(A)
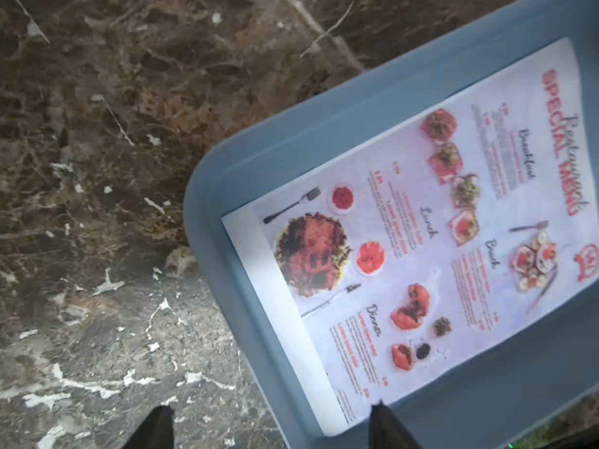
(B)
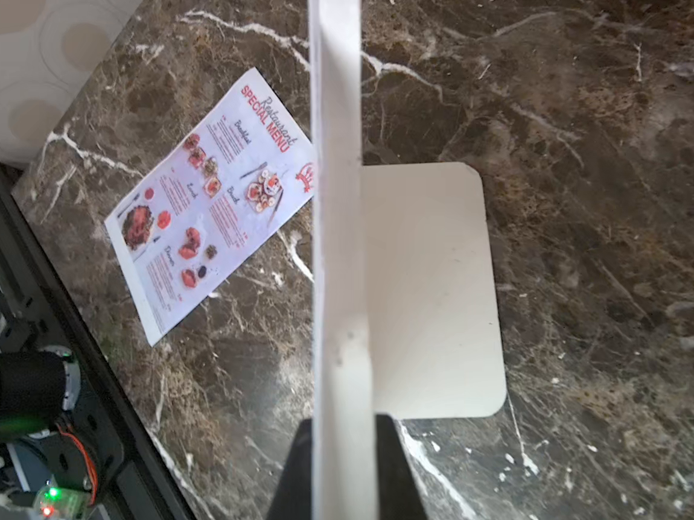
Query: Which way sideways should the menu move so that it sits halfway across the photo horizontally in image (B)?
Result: Right
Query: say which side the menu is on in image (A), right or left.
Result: Right
